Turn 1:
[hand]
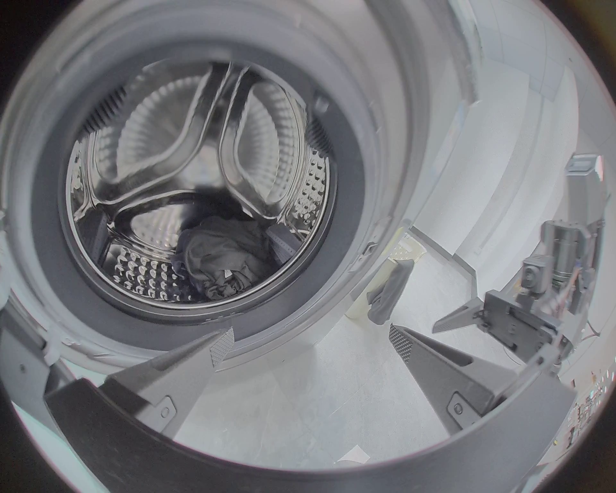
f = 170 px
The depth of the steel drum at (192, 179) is 28.0 centimetres.
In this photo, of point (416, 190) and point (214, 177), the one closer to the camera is point (416, 190).
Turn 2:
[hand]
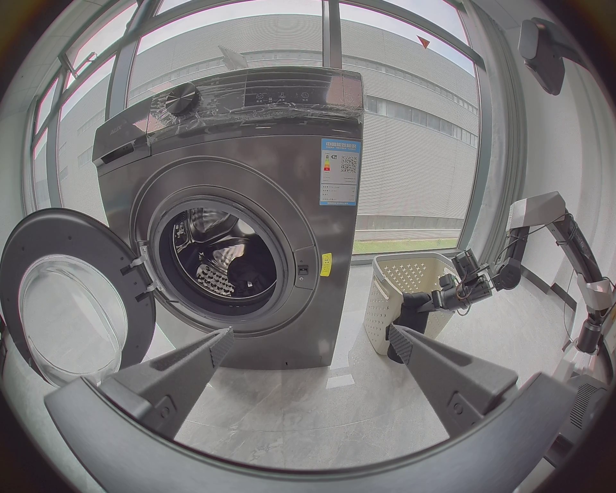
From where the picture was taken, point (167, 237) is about 32.3 centimetres away.
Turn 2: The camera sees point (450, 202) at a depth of 115.8 centimetres.
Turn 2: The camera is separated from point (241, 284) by 48.5 centimetres.
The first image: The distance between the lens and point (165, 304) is 18.5 centimetres.
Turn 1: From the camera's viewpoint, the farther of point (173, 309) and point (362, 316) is point (362, 316).
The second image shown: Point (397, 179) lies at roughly 104.0 centimetres from the camera.
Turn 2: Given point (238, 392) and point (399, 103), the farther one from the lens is point (399, 103).
